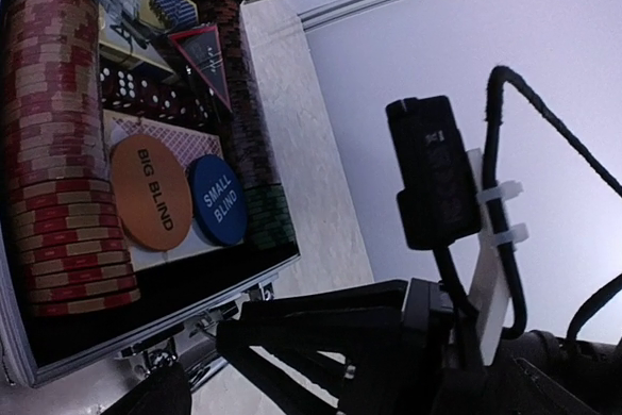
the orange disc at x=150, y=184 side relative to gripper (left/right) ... left
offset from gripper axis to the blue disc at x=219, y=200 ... 58 millimeters to the left, then 9 millimeters up
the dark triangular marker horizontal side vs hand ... left
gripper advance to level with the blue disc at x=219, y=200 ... 99 millimeters
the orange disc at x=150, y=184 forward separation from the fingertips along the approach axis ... 62 millimeters
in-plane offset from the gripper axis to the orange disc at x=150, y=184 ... 74 millimeters to the left, then 34 millimeters up
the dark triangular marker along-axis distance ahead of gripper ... 147 millimeters
